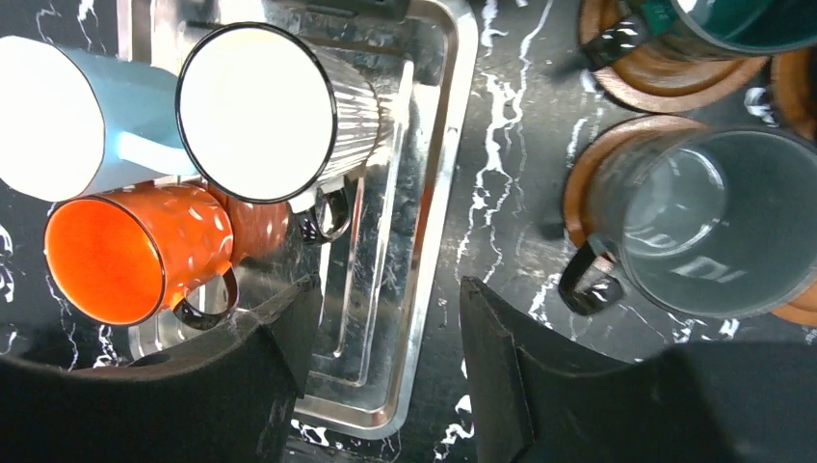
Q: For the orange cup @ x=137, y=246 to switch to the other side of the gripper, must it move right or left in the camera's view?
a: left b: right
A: b
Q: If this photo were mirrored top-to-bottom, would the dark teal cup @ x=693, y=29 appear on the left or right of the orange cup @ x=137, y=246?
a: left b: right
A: b
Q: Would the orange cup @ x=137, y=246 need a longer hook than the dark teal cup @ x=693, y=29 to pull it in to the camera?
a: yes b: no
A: a
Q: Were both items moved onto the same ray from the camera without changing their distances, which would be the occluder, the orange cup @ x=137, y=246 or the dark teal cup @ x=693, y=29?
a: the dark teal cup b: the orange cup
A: a
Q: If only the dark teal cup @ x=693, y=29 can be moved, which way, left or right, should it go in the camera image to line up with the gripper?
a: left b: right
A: a
